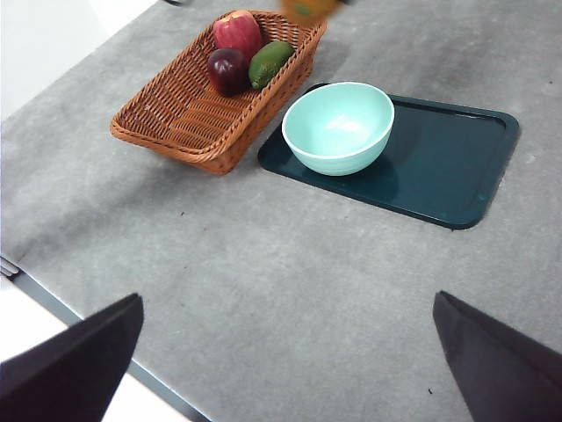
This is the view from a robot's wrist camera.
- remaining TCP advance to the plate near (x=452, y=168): 11.7 inches.
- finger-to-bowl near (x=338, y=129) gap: 14.8 inches.
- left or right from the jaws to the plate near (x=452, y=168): Right.
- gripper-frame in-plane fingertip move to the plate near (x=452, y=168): Right 6.8 inches / down 1.5 inches.
